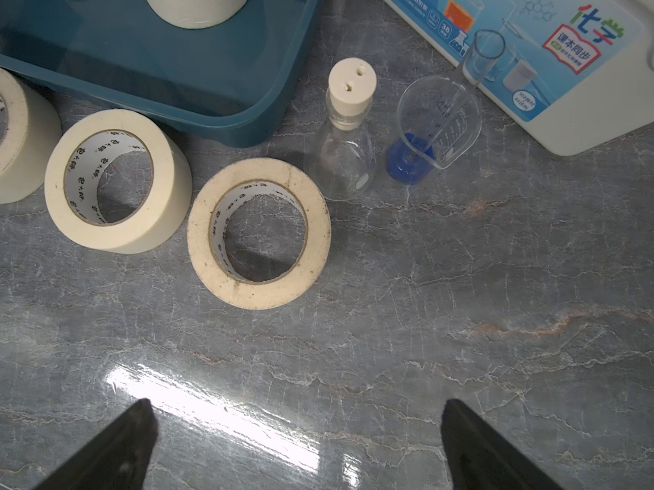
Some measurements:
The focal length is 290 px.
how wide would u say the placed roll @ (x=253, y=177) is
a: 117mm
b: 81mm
a: 117mm
